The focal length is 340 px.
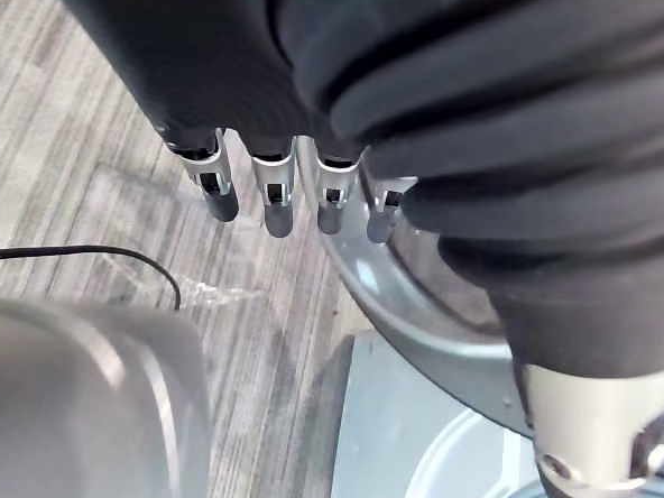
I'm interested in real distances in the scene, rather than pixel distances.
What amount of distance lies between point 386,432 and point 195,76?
460 mm

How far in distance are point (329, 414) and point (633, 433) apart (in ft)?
1.77

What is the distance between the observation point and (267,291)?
1.890ft

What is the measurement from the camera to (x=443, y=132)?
62 mm

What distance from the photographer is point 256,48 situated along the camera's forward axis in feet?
0.21

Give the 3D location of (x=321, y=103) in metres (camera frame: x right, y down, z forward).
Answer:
(-0.002, -0.031, 0.074)

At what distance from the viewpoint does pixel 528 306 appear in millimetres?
83

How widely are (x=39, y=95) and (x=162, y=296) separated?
32.6cm

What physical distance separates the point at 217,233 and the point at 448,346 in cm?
42.6

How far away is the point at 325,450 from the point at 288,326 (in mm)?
218

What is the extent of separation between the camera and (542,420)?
0.355 feet

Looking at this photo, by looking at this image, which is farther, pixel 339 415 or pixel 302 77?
pixel 339 415

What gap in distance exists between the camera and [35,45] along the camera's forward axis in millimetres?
517

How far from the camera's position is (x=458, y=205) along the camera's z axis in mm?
70

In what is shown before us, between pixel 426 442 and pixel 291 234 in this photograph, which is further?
pixel 291 234

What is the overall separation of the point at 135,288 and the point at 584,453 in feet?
1.78

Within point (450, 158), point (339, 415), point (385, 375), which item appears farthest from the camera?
point (339, 415)

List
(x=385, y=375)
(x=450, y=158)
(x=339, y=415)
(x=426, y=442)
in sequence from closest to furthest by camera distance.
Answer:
(x=450, y=158) < (x=426, y=442) < (x=385, y=375) < (x=339, y=415)

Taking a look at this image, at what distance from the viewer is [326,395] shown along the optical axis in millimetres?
580

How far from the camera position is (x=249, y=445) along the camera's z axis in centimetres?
51.8

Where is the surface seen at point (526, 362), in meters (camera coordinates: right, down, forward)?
(0.060, 0.035, 0.099)

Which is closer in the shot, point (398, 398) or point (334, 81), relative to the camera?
point (334, 81)

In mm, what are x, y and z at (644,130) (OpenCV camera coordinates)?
(49, -19, 52)
